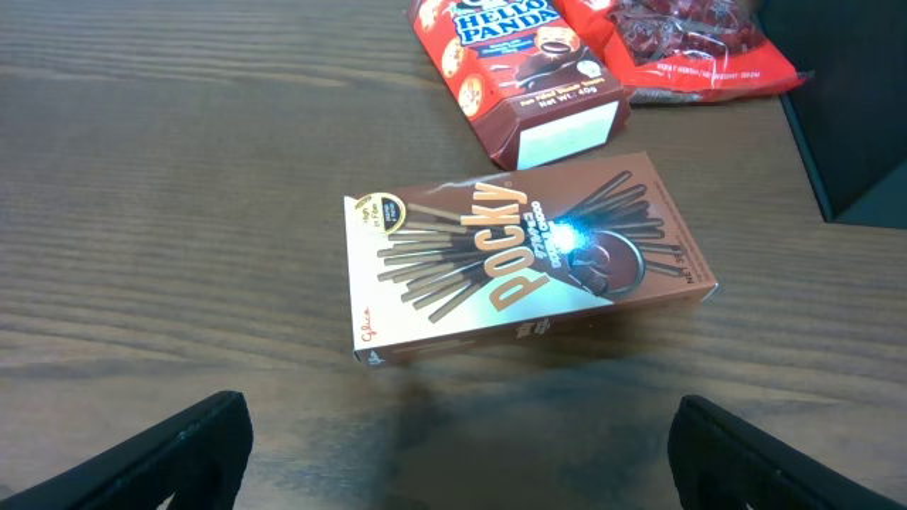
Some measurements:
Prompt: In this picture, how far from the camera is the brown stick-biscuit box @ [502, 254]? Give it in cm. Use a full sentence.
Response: The estimated depth of the brown stick-biscuit box @ [502, 254] from the camera is 19.4 cm.

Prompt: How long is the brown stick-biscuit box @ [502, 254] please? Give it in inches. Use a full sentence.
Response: The span of the brown stick-biscuit box @ [502, 254] along its longest direction is 5.7 in.

